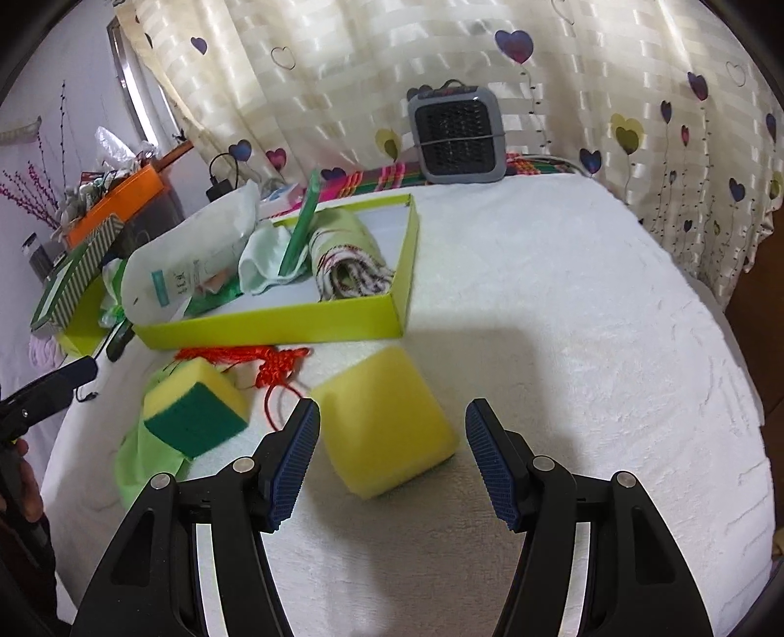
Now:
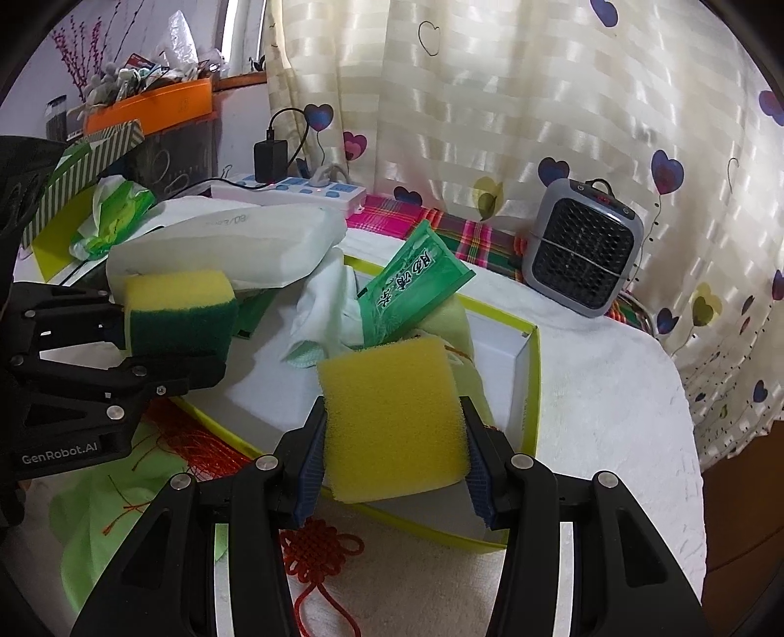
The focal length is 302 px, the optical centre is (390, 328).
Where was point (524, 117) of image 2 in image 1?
[380, 72]
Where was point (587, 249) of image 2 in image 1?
[458, 133]
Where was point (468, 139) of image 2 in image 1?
[351, 110]
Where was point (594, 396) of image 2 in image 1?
[492, 221]
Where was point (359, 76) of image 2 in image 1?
[255, 108]
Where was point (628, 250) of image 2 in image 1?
[484, 113]
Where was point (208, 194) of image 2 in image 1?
hidden
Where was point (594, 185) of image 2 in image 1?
[448, 87]
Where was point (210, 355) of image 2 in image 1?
moved
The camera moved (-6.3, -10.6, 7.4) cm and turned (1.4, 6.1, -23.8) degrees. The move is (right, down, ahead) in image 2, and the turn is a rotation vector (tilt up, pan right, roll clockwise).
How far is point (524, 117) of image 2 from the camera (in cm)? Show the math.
Match in image 1: (380, 72)
Lens distortion: too large to triangulate
Depth by eye ≈ 29.0 cm
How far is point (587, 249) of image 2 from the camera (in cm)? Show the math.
Match in image 1: (458, 133)
Lens distortion: too large to triangulate
Depth by eye ≈ 25.0 cm
